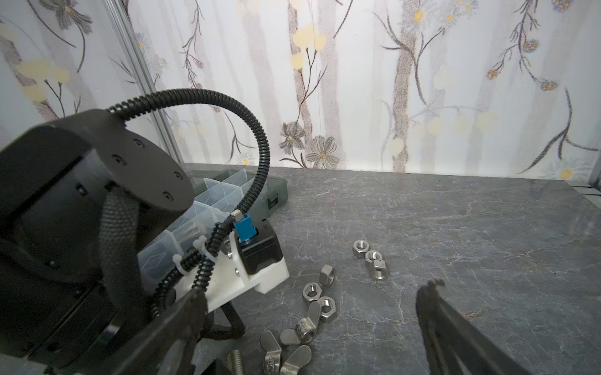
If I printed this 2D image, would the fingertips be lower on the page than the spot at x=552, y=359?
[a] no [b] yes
[a]
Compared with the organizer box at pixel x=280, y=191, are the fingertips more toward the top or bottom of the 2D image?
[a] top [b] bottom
[b]
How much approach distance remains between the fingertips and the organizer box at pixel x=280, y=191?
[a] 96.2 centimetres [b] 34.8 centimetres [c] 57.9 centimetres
[b]
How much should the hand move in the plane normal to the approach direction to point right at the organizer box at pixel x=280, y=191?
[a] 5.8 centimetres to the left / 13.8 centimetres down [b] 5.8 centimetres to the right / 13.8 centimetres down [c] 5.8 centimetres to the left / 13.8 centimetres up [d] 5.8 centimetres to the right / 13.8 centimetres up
[a]
